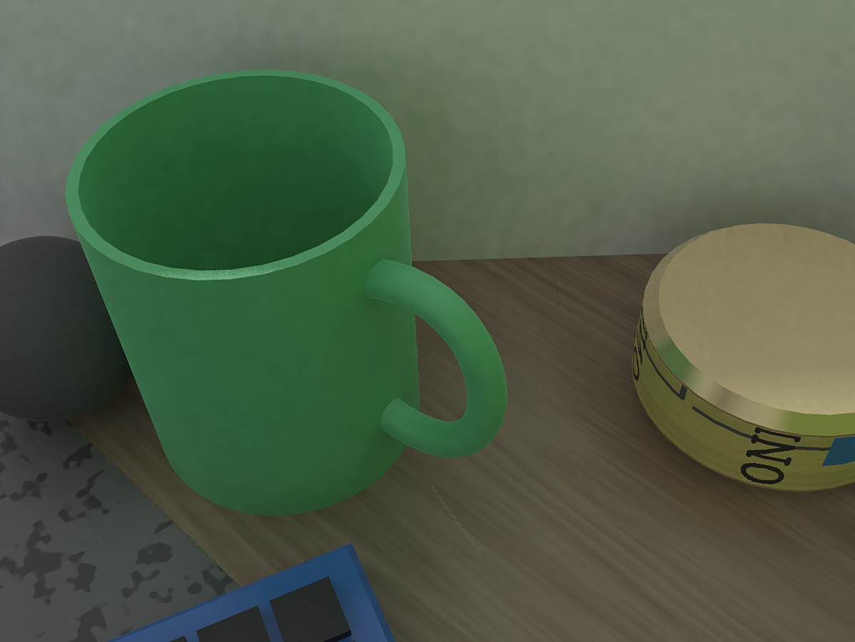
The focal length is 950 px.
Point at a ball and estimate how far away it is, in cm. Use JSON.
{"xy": [55, 333], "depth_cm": 26.6}
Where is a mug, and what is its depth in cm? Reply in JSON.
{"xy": [286, 336], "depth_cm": 22.4}
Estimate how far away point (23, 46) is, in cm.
28.3
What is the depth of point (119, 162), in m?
0.254
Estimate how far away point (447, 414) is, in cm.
30.0
